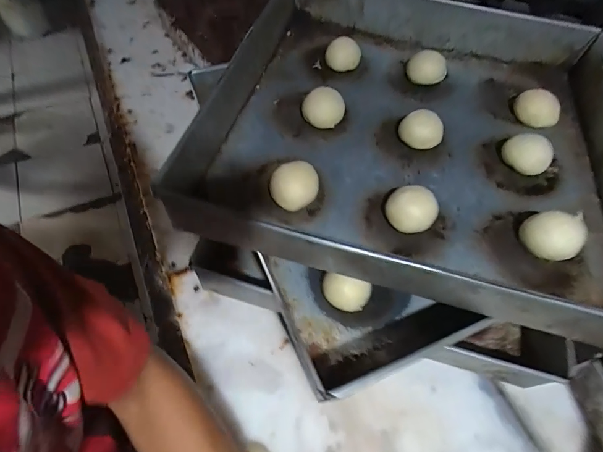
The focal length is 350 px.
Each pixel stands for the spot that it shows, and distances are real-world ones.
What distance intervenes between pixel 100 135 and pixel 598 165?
204.8 centimetres

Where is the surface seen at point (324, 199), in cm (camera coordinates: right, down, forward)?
(2.3, -2.6, 34.4)

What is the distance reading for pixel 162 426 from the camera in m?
0.322

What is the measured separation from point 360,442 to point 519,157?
0.369m

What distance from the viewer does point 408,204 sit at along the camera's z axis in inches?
12.20

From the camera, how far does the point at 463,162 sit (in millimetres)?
389

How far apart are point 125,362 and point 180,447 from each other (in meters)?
0.097

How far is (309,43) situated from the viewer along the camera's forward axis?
487mm

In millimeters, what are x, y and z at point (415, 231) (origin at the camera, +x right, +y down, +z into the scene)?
(106, 5, 324)

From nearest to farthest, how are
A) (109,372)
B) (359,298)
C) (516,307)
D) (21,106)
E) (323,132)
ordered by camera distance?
(516,307) < (109,372) < (359,298) < (323,132) < (21,106)

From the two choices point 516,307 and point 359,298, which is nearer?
point 516,307

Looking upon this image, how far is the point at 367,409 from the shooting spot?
43.1 cm

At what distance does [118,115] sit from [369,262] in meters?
0.668

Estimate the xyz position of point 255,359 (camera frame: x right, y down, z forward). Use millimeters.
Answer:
(-61, 177, 462)

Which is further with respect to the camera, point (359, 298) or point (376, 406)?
point (376, 406)

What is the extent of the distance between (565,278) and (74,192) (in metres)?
2.086

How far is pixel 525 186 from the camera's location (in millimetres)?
372

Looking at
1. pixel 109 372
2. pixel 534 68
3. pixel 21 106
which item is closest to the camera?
pixel 109 372

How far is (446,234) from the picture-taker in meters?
0.333

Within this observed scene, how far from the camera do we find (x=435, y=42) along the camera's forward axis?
487 millimetres

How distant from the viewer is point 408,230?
0.322 metres

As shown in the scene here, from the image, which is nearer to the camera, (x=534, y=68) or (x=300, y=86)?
(x=300, y=86)

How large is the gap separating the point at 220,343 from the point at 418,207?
0.327m
